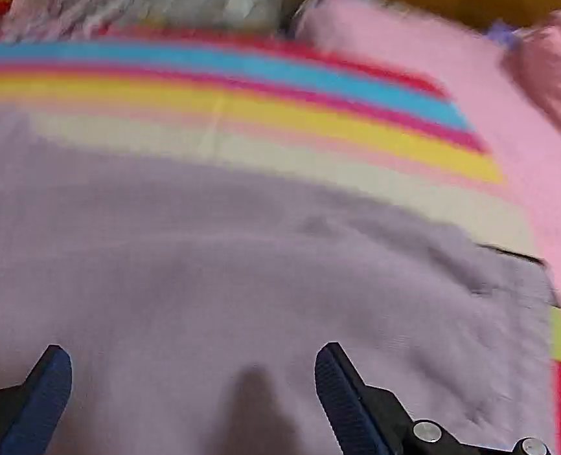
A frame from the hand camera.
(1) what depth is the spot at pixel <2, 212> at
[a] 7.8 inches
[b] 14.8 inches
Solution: a
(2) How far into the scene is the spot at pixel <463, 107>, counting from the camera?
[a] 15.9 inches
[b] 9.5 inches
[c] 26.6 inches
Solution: c
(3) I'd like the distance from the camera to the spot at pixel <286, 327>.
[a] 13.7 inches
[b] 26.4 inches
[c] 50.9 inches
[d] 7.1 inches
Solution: d
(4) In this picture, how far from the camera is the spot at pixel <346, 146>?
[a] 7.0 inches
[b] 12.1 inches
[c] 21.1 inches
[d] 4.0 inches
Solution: b
